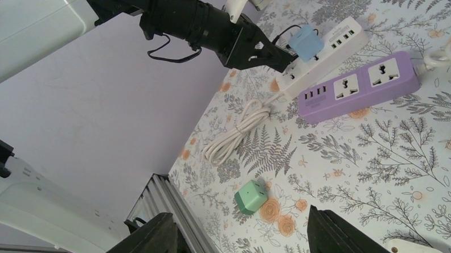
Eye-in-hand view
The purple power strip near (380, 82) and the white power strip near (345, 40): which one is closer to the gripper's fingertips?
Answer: the purple power strip
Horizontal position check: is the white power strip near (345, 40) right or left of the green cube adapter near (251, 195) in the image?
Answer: right
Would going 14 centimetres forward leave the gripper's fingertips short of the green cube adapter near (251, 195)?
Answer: yes
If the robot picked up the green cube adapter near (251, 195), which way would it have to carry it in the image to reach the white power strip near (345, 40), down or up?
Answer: up
